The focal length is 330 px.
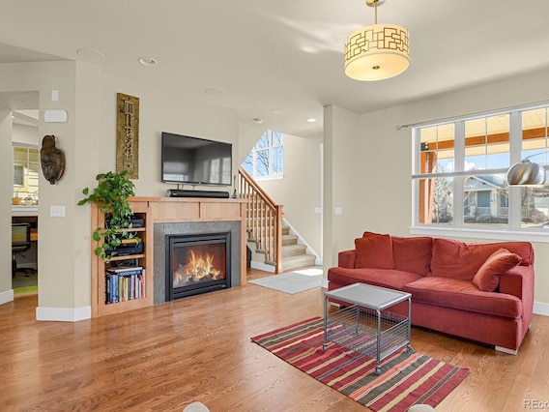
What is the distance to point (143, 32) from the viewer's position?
2.92 metres

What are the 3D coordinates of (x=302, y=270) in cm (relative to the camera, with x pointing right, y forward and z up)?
(53, 628, -124)

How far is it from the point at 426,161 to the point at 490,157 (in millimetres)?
832

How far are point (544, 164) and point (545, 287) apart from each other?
4.70 ft

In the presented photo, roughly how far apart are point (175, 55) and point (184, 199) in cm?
175

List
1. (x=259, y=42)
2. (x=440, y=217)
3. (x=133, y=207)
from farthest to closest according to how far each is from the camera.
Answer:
(x=440, y=217) → (x=133, y=207) → (x=259, y=42)

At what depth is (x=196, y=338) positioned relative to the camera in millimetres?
3003

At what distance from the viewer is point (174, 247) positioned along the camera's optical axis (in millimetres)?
4294

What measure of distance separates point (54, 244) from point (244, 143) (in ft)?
12.2

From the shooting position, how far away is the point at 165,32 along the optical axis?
2.92 m

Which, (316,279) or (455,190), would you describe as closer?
(455,190)

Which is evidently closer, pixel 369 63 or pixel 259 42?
pixel 369 63

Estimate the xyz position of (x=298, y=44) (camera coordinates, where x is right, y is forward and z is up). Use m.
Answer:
(0.23, 3.10, 1.54)

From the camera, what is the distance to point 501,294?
282cm

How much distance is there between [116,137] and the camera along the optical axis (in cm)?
393

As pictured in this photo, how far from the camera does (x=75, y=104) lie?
3.50 m

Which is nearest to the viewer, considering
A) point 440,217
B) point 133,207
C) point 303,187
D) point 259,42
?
point 259,42

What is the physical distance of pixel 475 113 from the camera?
14.0ft

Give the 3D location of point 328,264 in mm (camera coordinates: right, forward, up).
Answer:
(836, 5057, -909)

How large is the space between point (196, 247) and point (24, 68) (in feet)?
9.31

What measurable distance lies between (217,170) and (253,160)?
3.80 metres

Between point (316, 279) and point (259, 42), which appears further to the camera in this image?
point (316, 279)

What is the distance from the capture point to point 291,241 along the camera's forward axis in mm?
7146
